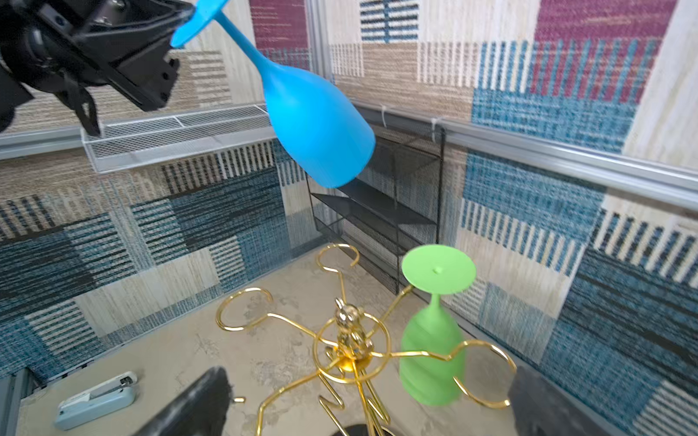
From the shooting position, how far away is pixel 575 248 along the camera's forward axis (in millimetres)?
422

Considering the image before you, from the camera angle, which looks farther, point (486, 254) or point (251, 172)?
point (251, 172)

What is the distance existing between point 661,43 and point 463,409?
1.720 feet

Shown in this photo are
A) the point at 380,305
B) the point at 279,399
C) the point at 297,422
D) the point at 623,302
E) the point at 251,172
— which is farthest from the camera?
the point at 251,172

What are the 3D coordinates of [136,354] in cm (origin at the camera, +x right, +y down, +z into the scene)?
(-42.9, 26.0, 62.8)

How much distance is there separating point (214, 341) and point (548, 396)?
2.244 feet

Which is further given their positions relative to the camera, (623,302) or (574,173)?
(623,302)

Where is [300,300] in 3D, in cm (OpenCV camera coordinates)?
(-11.4, 18.6, 71.2)

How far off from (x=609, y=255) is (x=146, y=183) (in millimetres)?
836

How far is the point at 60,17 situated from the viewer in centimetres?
23.9

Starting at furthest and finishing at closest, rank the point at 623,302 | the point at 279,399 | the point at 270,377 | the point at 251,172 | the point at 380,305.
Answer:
the point at 251,172, the point at 380,305, the point at 270,377, the point at 279,399, the point at 623,302

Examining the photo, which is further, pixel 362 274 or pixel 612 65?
pixel 362 274

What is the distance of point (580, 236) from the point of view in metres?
0.412

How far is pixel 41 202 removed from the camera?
21.92 inches

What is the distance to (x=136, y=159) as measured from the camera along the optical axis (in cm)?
54.2

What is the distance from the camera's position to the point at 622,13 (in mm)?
298

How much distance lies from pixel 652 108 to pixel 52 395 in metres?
1.003

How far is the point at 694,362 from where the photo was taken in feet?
1.140

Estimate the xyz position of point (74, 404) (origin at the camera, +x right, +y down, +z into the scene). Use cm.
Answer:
(-45.3, 29.0, 51.8)

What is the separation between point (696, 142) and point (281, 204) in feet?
2.591

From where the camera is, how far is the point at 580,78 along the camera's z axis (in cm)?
34.7

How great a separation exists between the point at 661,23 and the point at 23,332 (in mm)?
1069

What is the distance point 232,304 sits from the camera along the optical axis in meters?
0.719
